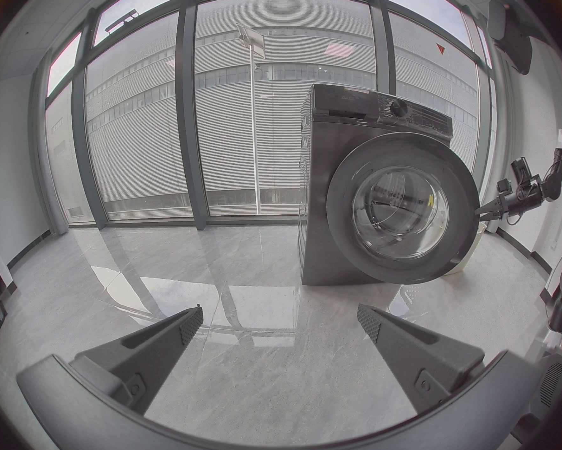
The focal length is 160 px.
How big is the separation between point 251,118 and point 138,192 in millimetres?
1281

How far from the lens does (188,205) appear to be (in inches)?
53.35

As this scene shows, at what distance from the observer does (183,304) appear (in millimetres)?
661

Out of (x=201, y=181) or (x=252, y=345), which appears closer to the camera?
(x=252, y=345)

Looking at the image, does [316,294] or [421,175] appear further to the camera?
[316,294]

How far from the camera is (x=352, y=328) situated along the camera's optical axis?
0.571 metres

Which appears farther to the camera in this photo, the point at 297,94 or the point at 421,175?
the point at 297,94

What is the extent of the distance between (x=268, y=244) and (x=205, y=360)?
78.5cm

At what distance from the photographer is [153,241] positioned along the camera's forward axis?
1.136 m

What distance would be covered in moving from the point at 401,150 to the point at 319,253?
50.6 centimetres

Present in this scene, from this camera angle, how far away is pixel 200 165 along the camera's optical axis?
119.6 centimetres

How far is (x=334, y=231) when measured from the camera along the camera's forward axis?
0.592 meters

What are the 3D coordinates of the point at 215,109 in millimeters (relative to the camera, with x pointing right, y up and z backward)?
(-483, 855, -1010)

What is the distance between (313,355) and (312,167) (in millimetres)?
652

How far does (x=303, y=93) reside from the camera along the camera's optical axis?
963mm

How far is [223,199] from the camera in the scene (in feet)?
4.442

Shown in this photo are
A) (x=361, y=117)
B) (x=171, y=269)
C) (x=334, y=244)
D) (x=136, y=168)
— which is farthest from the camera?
(x=136, y=168)

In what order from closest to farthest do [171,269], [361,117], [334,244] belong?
[361,117] → [334,244] → [171,269]

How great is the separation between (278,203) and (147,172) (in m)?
1.241

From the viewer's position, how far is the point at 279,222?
1378mm

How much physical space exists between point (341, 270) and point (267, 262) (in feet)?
1.417

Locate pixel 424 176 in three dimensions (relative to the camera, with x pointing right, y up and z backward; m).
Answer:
(0.564, 0.191, -0.505)

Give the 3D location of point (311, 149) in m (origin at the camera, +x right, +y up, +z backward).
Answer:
(0.097, 0.240, -0.489)
